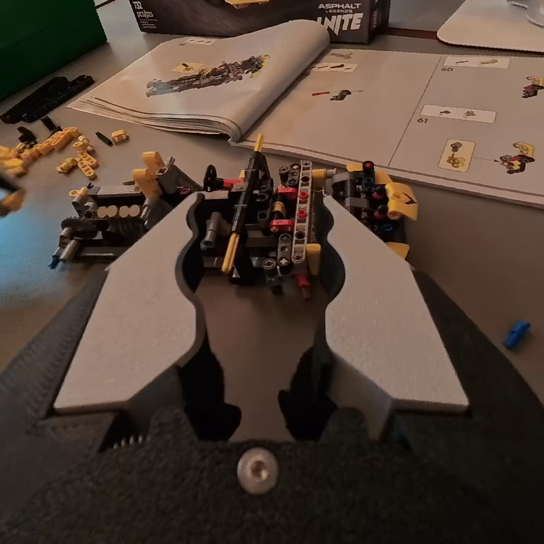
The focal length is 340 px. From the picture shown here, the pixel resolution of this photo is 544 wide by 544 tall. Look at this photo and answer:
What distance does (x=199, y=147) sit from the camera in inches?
12.09

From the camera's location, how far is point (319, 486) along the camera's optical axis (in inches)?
2.04

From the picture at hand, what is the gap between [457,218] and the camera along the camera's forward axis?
21.7 cm

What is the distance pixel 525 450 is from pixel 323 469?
1.33 inches

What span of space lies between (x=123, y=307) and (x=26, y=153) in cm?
35.8

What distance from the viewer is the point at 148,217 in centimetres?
19.6

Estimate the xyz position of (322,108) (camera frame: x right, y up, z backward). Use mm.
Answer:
(46, 151, -302)

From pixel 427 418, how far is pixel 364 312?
0.083 feet

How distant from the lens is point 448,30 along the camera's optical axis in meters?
0.354

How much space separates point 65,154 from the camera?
33.8 centimetres

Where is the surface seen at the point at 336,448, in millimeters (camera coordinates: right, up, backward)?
(10, -26, -56)

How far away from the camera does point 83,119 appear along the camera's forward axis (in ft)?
1.235

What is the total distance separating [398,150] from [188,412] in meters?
0.228

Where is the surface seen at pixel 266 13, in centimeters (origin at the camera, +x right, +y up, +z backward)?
(-0.7, 32.4, -39.4)

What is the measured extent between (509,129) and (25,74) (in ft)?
1.940

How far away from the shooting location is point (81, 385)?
67mm

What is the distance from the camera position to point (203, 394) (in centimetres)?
18.1
